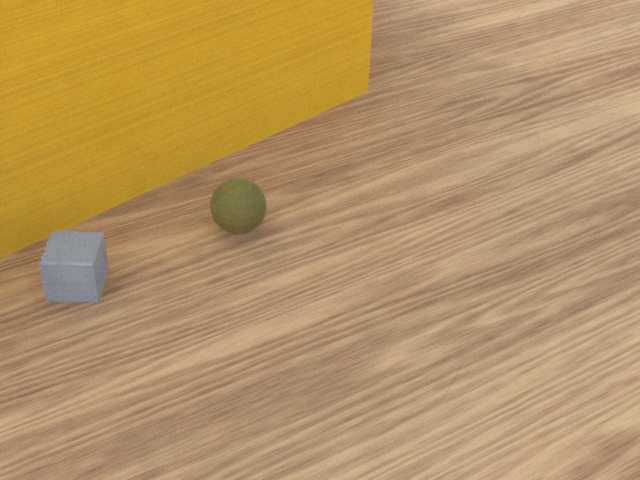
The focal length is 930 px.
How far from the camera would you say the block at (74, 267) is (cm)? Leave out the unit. 58.2
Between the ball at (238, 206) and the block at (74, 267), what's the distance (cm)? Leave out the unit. 11.8
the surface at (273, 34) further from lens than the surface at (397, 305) Yes
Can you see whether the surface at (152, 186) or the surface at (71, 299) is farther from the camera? surface at (152, 186)
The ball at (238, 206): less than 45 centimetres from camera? No
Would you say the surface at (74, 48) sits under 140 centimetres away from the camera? Yes
